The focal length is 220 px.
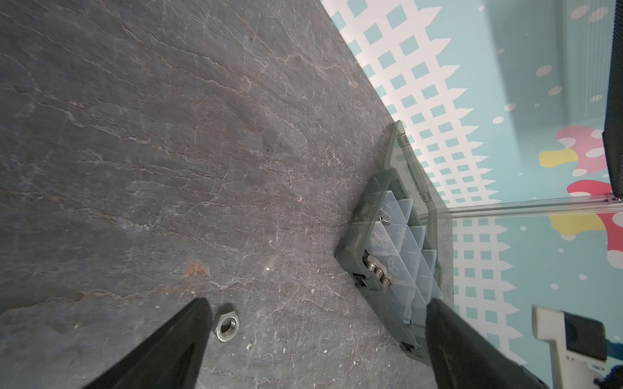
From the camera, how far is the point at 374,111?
1.594 ft

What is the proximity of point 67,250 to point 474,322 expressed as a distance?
937mm

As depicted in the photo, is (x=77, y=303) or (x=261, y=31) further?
(x=261, y=31)

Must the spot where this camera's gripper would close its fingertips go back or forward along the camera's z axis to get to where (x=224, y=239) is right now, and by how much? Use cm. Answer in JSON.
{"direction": "forward", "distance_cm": 11.9}

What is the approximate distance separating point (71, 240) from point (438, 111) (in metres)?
0.665

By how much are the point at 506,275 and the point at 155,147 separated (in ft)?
3.120

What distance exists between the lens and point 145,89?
18.3 cm

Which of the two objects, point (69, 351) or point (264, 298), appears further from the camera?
point (264, 298)

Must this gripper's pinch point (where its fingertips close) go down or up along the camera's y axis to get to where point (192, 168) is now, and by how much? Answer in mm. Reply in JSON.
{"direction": "up", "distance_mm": 68}

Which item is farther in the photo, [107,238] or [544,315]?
[544,315]

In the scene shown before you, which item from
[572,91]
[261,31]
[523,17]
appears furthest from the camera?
[572,91]

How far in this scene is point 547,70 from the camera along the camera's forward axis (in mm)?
423

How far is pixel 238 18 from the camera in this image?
0.261 metres

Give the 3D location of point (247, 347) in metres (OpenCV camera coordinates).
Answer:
(-0.067, 0.147, 0.214)

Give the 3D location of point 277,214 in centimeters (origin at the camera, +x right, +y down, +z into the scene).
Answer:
(-4.6, 2.9, 26.1)

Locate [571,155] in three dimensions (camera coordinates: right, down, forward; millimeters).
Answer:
(654, -78, 555)

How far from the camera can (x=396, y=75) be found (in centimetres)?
50.9

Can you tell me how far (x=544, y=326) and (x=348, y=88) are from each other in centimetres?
40.5

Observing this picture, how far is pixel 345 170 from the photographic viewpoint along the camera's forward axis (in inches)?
14.69

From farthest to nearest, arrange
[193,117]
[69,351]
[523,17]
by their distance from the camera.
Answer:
[523,17], [193,117], [69,351]

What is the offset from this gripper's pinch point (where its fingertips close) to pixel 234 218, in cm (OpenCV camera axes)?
(-8.3, -2.2, 12.8)

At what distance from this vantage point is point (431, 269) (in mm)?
453

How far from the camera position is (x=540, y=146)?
556mm

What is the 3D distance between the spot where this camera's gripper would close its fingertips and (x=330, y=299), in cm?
23.2

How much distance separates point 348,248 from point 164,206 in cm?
22.9

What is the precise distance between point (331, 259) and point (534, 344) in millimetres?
701

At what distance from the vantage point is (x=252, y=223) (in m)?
0.237
